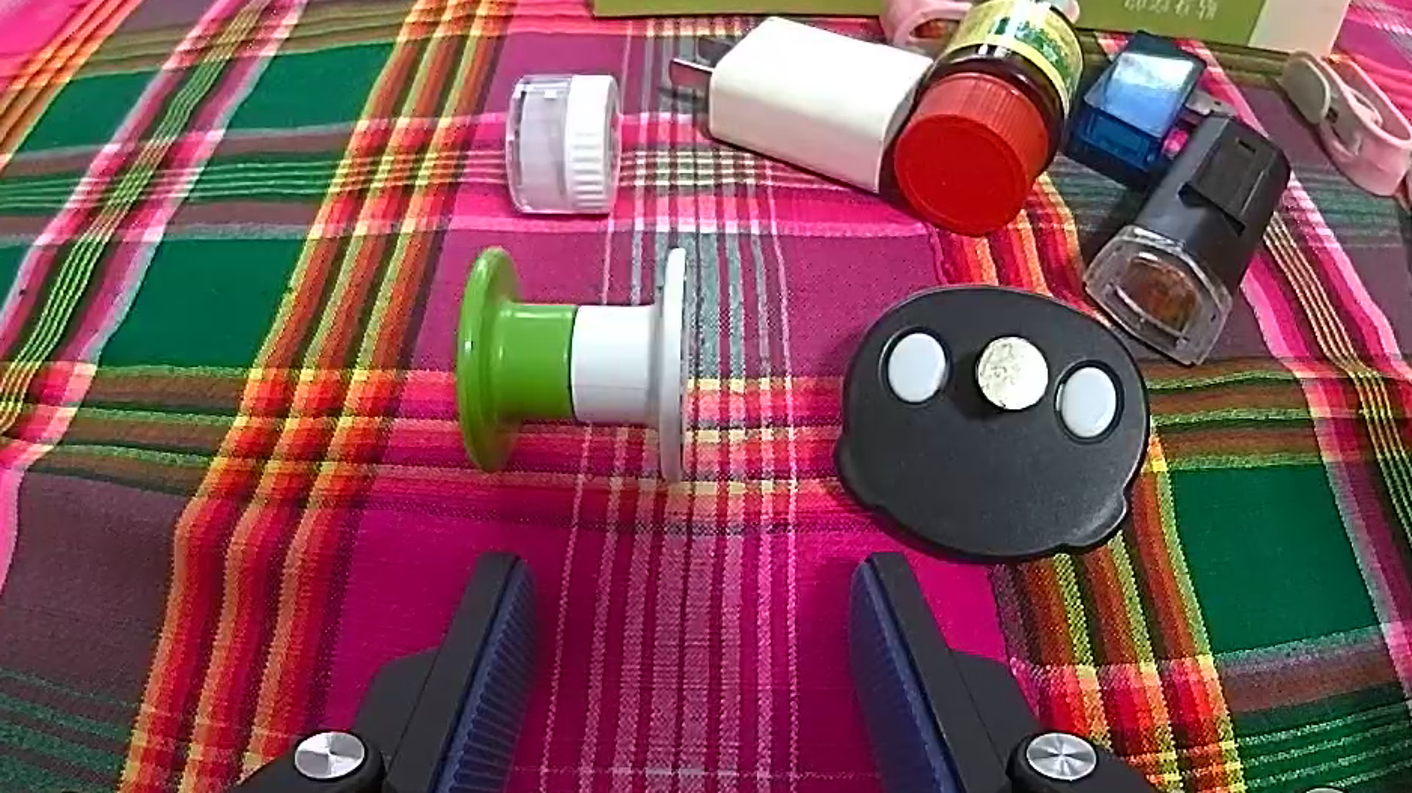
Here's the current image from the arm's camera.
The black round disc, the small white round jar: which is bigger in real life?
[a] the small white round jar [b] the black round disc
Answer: [b] the black round disc
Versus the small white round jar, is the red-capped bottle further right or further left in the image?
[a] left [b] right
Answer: [b] right
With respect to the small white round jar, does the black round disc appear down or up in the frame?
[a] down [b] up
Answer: [a] down
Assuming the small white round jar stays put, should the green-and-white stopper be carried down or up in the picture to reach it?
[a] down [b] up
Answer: [b] up
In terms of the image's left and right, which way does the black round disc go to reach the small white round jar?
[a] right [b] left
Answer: [b] left
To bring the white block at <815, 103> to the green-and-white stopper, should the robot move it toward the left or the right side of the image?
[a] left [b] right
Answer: [a] left
